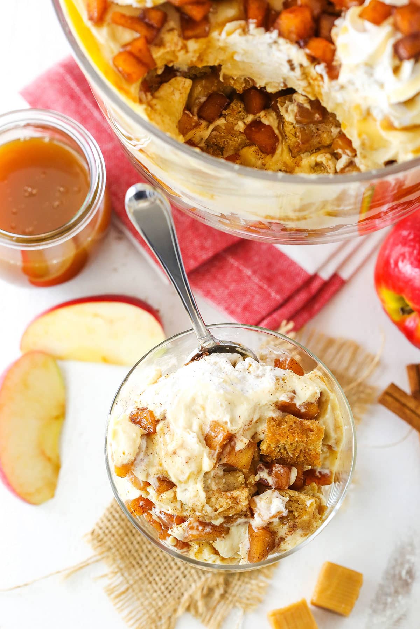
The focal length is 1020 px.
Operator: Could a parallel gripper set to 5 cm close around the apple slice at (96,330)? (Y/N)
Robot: Y.
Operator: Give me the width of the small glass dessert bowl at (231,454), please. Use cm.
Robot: 11.1 cm.
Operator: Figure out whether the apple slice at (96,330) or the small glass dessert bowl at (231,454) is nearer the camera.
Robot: The small glass dessert bowl.
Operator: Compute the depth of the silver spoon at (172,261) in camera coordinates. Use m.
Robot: 0.456 m.
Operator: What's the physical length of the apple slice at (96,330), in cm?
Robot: 7.3 cm.
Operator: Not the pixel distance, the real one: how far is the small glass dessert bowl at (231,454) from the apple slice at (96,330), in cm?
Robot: 12.5 cm.
